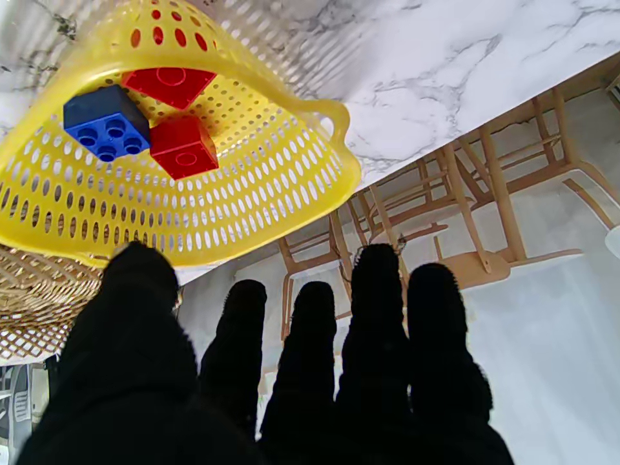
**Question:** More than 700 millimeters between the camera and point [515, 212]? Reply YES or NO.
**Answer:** NO.

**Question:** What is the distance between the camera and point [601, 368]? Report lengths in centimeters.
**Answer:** Around 45.6 centimeters.

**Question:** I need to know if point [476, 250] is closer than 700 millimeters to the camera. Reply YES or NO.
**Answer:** YES.

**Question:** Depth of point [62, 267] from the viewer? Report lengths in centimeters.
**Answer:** I'd estimate 23.2 centimeters.

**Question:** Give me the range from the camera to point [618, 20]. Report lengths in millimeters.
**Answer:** I'd estimate 239 millimeters.

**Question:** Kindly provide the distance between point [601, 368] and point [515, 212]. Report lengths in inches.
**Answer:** About 9.3 inches, straight-line.

